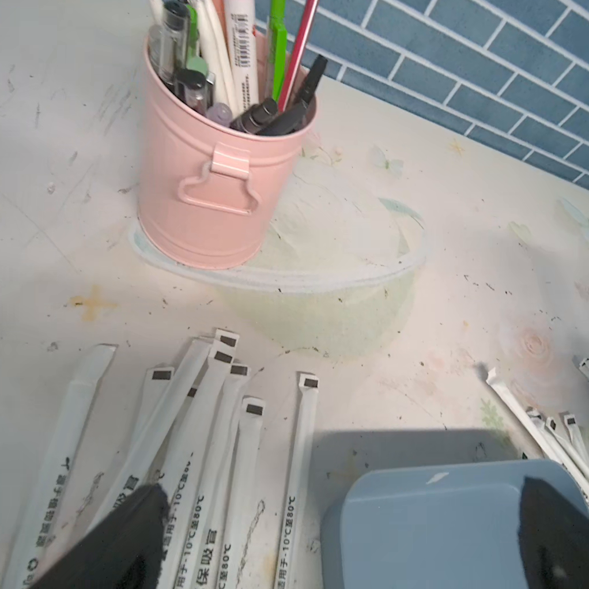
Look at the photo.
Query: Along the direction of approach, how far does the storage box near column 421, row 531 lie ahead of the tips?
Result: 0.086 m
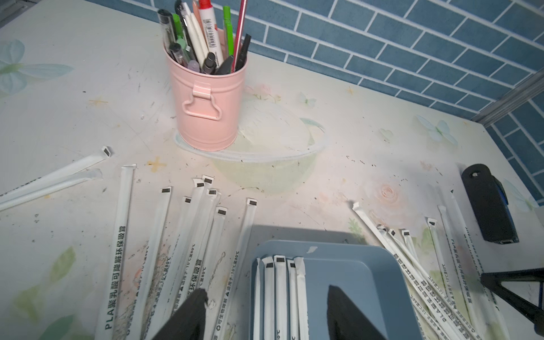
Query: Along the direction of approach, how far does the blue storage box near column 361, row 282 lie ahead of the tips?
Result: 0.106 m
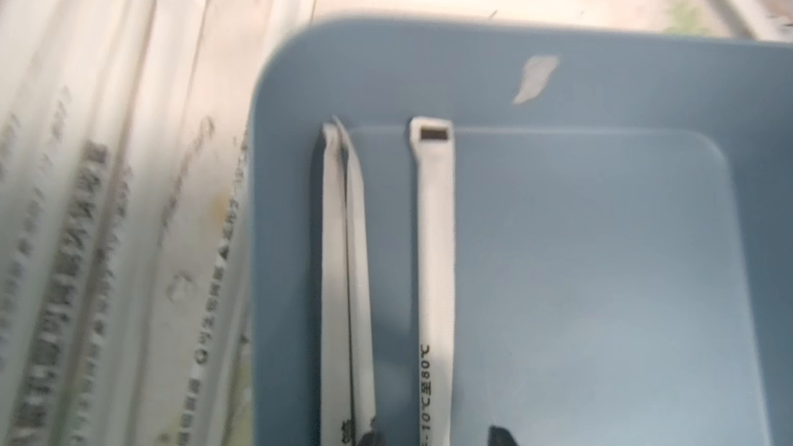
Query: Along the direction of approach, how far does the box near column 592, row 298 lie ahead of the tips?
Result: 0.042 m
